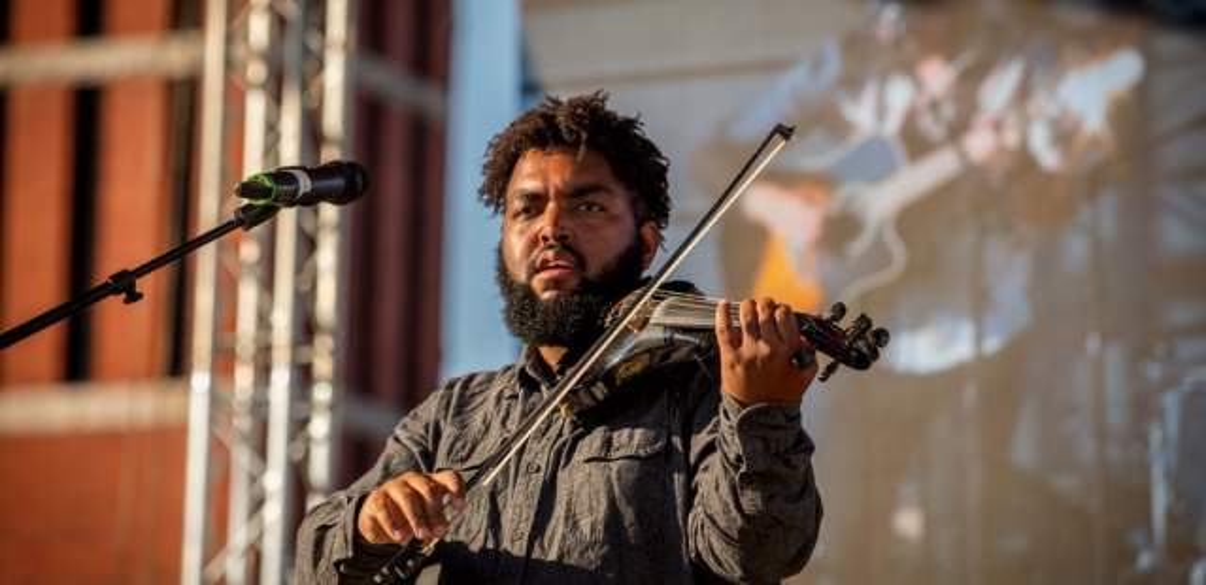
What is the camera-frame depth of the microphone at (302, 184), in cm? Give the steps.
Opposite edges: (234, 188), (369, 182)
Actual size across the view ≈ 27.2 cm
Apparent size = sqrt((369 - 234)^2 + (188 - 182)^2) = 135 px
Focal length ≈ 4000 px
Distance from the camera = focal length * actual size / apparent size = 4000 * 27.2 / 135 = 805.9 cm
